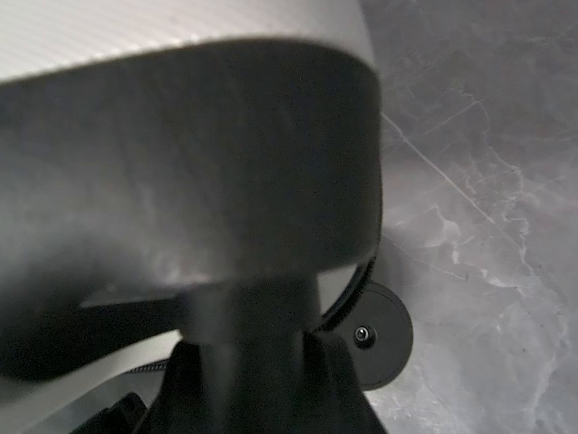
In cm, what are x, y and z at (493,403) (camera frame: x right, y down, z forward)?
(12.7, 10.9, 24.5)

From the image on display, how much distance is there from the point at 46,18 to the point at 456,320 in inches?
10.30

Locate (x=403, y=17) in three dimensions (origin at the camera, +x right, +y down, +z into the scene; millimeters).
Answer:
(78, -129, 249)

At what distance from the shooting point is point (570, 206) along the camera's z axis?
0.780ft

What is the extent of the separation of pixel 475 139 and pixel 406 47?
7.4cm

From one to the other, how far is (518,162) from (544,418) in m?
0.149

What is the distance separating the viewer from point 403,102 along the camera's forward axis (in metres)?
0.249

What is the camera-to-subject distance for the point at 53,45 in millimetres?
44

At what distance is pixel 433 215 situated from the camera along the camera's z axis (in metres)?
0.248

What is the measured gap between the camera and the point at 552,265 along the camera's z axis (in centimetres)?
23.9

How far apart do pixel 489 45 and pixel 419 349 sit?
193 mm

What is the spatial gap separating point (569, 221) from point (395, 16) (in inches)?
6.53

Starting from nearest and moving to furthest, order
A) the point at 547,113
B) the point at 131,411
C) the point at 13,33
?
1. the point at 13,33
2. the point at 131,411
3. the point at 547,113

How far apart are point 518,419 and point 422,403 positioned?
0.056m

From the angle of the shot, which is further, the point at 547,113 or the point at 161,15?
the point at 547,113

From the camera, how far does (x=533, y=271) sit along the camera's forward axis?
0.790ft

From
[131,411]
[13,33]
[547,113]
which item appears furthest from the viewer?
[547,113]

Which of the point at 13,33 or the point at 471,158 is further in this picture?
the point at 471,158

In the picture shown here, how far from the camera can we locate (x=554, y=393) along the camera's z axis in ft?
0.788

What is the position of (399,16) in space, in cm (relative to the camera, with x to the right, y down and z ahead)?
(7.5, -13.0, 24.9)

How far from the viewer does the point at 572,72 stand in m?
0.236

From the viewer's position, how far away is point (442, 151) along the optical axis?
0.809 ft
